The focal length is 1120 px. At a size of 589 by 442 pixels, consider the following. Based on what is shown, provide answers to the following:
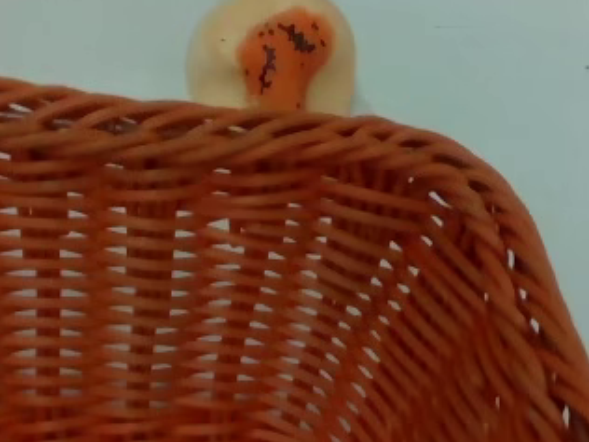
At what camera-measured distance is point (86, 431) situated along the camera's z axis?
0.28 meters

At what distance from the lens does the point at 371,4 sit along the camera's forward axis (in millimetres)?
472

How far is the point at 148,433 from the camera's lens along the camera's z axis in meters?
0.28

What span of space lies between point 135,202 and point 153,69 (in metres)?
0.19

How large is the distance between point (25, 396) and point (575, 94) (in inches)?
10.35

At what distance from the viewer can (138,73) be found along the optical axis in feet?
1.36

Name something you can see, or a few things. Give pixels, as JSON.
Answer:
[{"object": "pastry", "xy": [271, 47]}]

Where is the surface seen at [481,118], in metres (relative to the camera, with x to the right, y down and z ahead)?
(0.070, -0.039, 0.424)

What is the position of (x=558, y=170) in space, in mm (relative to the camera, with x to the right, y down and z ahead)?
(96, -18, 408)

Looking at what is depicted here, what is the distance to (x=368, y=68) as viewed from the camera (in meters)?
0.44

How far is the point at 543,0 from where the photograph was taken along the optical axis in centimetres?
49.1

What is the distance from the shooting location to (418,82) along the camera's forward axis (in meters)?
0.44

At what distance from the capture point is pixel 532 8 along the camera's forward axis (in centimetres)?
48.6
